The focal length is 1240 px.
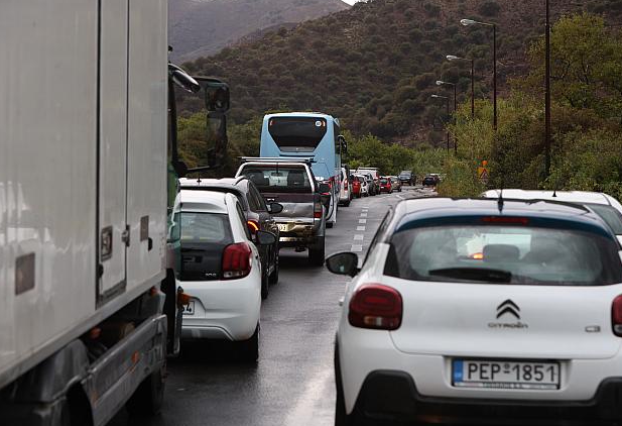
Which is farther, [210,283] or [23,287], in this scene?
[210,283]

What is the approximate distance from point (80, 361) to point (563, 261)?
101 inches

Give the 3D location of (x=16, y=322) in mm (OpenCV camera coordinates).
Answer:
(-970, 361, 4086)

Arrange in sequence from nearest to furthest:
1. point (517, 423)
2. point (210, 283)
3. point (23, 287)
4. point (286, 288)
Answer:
point (23, 287)
point (517, 423)
point (210, 283)
point (286, 288)

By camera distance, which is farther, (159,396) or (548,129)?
(548,129)

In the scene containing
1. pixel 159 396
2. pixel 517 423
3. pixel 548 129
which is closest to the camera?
pixel 517 423

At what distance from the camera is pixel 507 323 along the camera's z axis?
20.0 ft

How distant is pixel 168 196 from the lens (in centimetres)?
865

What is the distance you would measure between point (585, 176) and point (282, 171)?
10.7 metres

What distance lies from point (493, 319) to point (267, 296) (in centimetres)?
1063

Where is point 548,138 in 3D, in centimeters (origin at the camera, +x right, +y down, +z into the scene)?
(734, -229, 3825)

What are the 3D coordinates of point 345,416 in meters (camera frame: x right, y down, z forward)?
(0.18, 1.05, 6.41)

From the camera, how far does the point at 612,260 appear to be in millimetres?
6396

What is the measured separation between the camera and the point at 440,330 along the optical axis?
6.12 metres

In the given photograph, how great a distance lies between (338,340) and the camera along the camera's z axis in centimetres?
671

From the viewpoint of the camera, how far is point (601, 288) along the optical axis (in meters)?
6.24

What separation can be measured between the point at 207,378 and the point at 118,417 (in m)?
1.68

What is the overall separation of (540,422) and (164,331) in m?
2.81

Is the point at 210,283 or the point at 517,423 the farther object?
the point at 210,283

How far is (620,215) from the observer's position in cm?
1318

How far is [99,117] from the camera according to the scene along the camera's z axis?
215 inches

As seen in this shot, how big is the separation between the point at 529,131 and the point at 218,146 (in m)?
38.6

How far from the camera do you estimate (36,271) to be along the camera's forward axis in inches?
171
